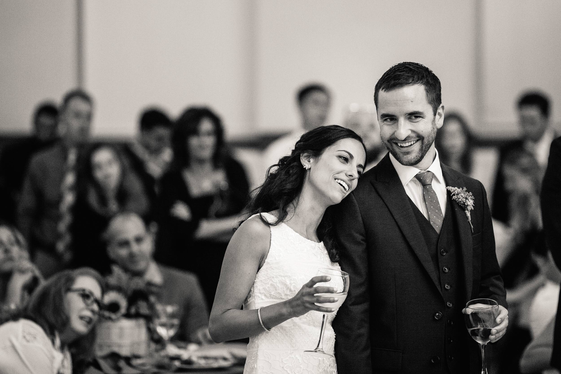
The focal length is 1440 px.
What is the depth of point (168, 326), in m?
7.407
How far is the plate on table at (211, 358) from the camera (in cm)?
719.8
